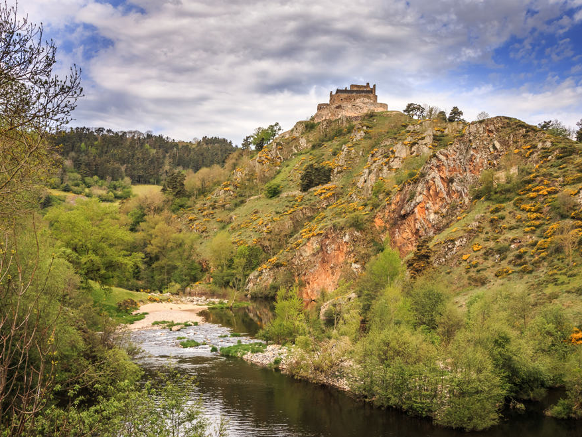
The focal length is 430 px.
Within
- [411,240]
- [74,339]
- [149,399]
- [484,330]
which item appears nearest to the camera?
[149,399]

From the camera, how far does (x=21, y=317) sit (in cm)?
1791

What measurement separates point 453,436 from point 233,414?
12.5 metres

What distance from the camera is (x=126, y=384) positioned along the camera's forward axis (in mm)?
16236

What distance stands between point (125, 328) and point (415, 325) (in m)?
28.0

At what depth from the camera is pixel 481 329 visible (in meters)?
28.9

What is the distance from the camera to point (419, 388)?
26.9m

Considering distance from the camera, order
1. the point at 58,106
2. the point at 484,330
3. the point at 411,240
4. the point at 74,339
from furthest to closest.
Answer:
the point at 411,240 → the point at 484,330 → the point at 74,339 → the point at 58,106

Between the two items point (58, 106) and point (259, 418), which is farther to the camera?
point (259, 418)

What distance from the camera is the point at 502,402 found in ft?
90.4

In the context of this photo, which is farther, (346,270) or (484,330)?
(346,270)

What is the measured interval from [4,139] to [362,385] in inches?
1052

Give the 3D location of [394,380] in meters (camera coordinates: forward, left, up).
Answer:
(27.88, -6.70, -10.47)

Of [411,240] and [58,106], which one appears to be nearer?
[58,106]

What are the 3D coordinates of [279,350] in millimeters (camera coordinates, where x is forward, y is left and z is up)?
(41488, 1100, -12754)

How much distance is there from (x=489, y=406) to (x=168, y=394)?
1860 centimetres

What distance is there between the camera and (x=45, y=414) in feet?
50.3

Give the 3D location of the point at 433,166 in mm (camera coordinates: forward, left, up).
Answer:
(69788, -22987, 8437)

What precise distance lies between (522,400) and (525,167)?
42141 millimetres

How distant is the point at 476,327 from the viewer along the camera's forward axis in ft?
95.3

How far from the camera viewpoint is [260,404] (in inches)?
1090

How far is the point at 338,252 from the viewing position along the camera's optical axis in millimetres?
78013

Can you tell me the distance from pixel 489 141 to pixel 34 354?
69.8 meters
